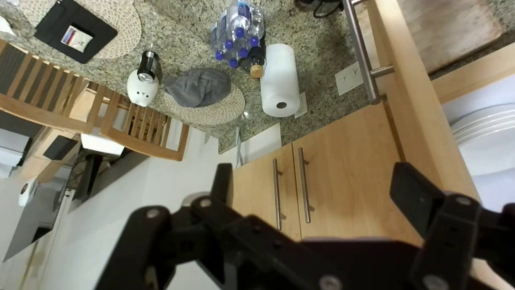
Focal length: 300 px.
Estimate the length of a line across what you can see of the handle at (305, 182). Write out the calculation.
Real size ≈ 19.8 cm
Opposite edges: (302, 148), (310, 222)
Size in the image = √((310 − 302)² + (222 − 148)²) = 74 px
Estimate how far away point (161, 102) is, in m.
1.37
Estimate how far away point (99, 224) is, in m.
2.64
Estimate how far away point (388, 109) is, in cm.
66.6
